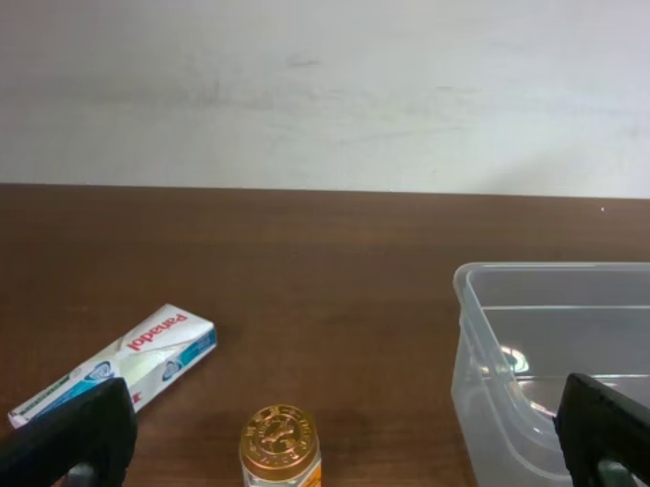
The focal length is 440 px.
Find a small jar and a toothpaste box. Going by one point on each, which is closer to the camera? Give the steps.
Small jar: at (282, 460), depth ≈ 21.4 cm
Toothpaste box: at (167, 344), depth ≈ 31.1 cm
Depths: 21.4 < 31.1
Closer to the camera: small jar
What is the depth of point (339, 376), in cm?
32.9
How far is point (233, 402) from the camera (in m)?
0.30
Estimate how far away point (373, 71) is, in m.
0.57
